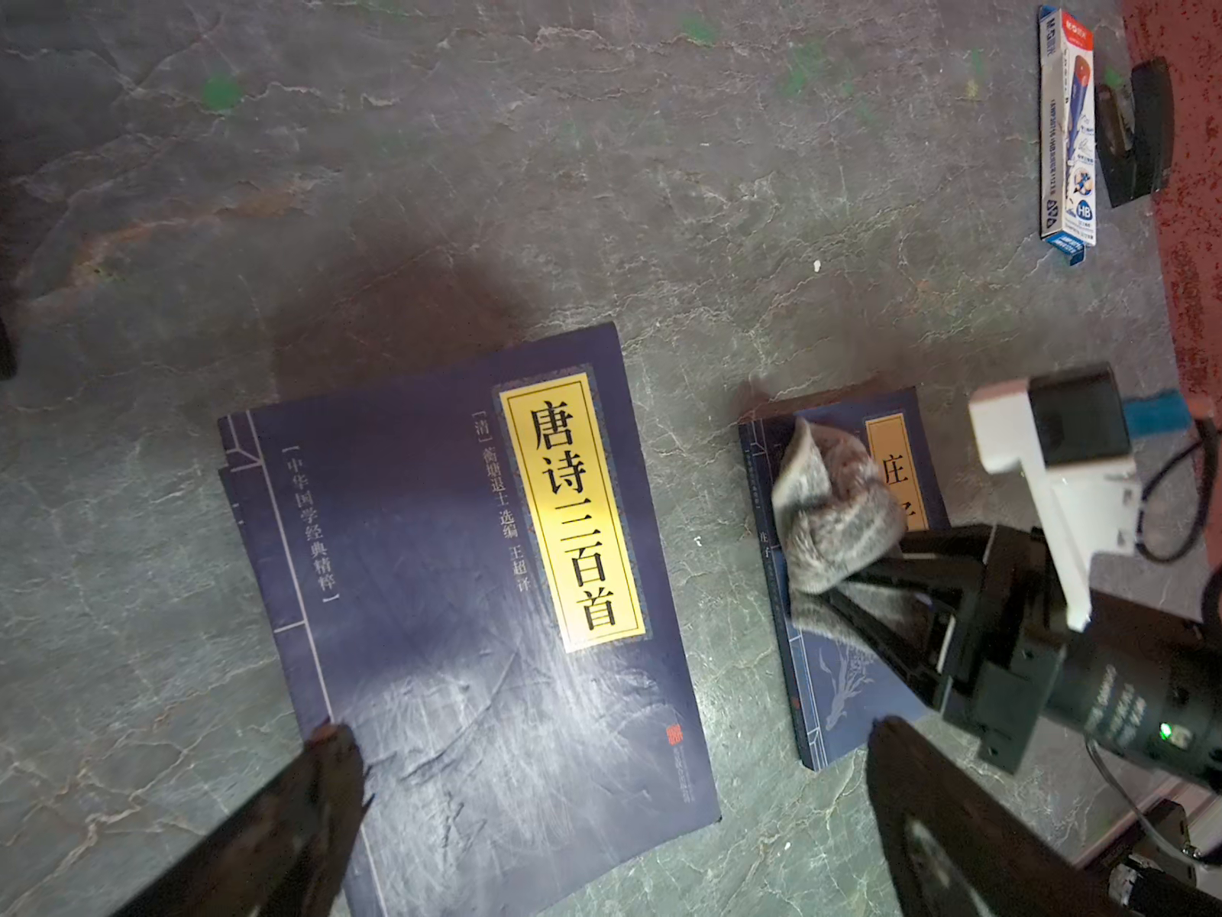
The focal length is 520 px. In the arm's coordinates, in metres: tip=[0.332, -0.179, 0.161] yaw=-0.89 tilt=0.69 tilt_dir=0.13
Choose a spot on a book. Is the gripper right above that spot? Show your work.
Book: at (446, 517)
Where the gripper would land: (510, 637)
Gap right in the image: about -0.023 m
Gap up in the image: about 0.040 m
Image right, in the arm's axes = (cos(yaw), sin(yaw)) = (cos(-0.89), sin(-0.89)) = (0.629, -0.777)
Image up, in the arm's axes = (-sin(yaw), cos(yaw)) = (0.777, 0.629)
Move = gap right * image right + gap up * image up = -0.023 * (0.629, -0.777) + 0.040 * (0.777, 0.629) = (0.017, 0.043) m
Goal = tip + move = (0.332, -0.179) + (0.017, 0.043) = (0.349, -0.136) m
Length of the move = sqrt(0.017^2 + 0.043^2) = 0.046 m
Lined up (within 0.02 m)? 0.046 >= 0.02, so no
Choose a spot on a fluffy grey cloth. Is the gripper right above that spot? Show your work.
Fluffy grey cloth: at (838, 513)
Where the gripper would land: (510, 637)
Gap right in the image: about 0.156 m
Gap up in the image: about 0.040 m
Image right, in the arm's axes = (cos(yaw), sin(yaw)) = (cos(-0.89), sin(-0.89)) = (0.629, -0.777)
Image up, in the arm's axes = (-sin(yaw), cos(yaw)) = (0.777, 0.629)
Move = gap right * image right + gap up * image up = 0.156 * (0.629, -0.777) + 0.040 * (0.777, 0.629) = (0.129, -0.096) m
Goal = tip + move = (0.332, -0.179) + (0.129, -0.096) = (0.461, -0.275) m
Length of the move = sqrt(0.129^2 + (-0.096)^2) = 0.161 m
Lined up (within 0.02 m)? 0.161 >= 0.02, so no
